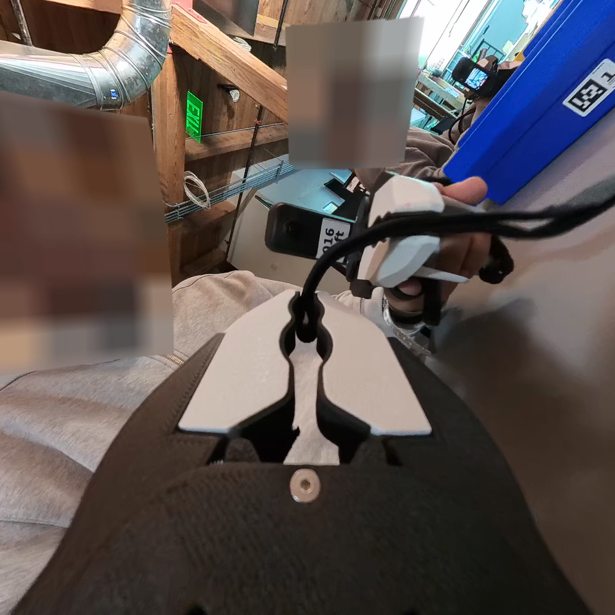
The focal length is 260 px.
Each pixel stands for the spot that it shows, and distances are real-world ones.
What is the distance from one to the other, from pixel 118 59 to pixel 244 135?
2543 millimetres

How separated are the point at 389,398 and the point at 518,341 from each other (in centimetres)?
16.2

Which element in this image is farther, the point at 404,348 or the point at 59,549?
the point at 404,348

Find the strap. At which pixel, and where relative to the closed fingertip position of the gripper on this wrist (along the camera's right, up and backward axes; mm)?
(366,239), offset (27, 23, 30)

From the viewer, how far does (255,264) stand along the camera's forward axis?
16.146 ft

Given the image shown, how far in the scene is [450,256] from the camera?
184mm

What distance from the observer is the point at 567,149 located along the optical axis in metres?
0.32

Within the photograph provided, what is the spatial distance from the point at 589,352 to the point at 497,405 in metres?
0.05

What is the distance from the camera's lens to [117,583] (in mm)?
39

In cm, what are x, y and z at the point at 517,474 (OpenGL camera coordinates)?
(10.1, -8.0, -12.4)

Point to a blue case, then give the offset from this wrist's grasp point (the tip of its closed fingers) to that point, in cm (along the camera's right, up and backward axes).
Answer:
(549, 100), offset (27.4, 22.8, -14.6)

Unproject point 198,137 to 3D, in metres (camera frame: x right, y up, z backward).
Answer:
(-1.078, 1.680, -2.550)

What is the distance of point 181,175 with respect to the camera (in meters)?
2.78

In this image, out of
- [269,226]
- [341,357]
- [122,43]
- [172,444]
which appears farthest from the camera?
[122,43]

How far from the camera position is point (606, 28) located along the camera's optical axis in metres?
0.25

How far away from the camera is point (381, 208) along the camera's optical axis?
163mm

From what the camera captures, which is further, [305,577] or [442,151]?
[442,151]

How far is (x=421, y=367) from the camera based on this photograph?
8.4cm

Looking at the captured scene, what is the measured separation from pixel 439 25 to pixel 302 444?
686.7 cm
